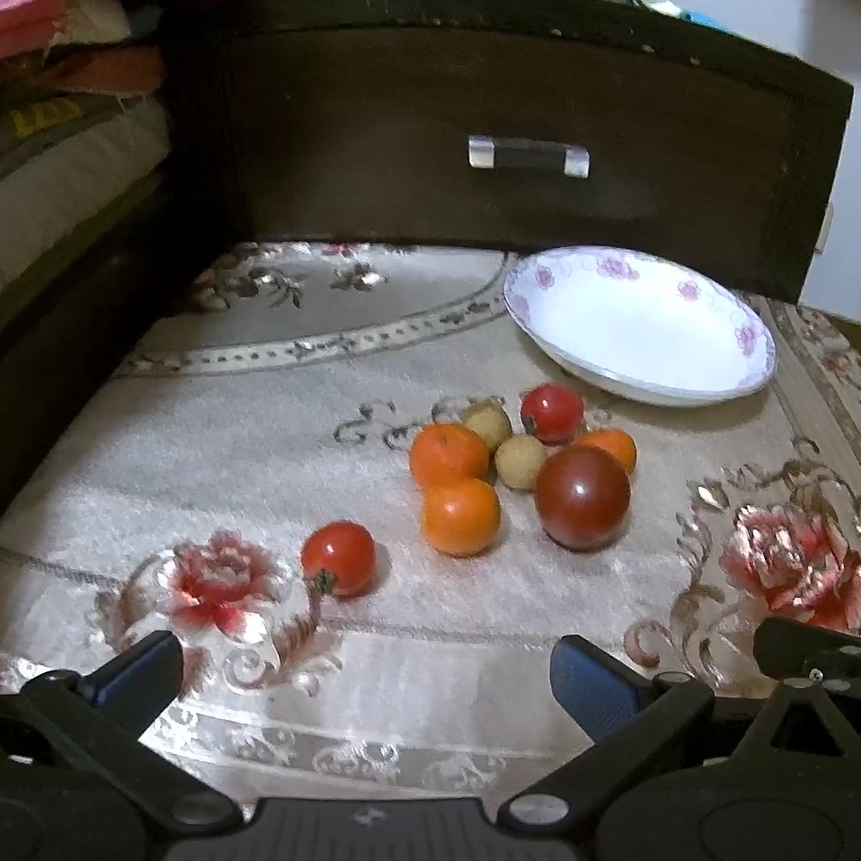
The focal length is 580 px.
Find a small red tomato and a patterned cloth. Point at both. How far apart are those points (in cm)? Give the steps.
Small red tomato: at (340, 556), depth ≈ 20.7 cm
Patterned cloth: at (262, 413), depth ≈ 29.8 cm
Offset in the image plane ≈ 8.1 cm
Depth offset = 29.8 - 20.7 = 9.1 cm
Total distance = sqrt(offset in the image plane^2 + depth offset^2) = sqrt(8.1^2 + 9.1^2) = 12.2 cm
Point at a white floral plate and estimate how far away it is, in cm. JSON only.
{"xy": [639, 326], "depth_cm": 33.8}
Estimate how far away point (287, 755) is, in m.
0.18
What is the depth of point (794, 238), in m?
0.34
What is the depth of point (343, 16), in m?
0.29
